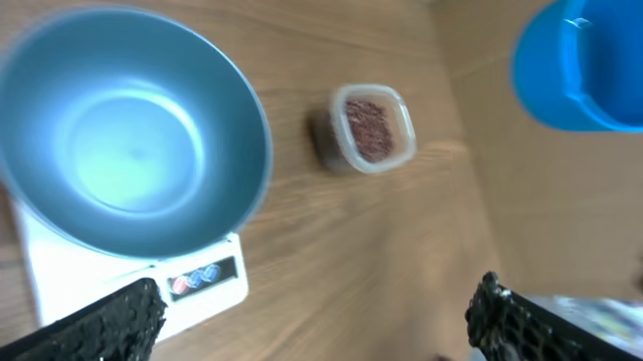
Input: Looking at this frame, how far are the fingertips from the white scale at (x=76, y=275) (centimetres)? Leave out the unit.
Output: 22.3
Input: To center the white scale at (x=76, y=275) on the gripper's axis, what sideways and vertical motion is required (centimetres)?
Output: left 17.5 and down 9.0
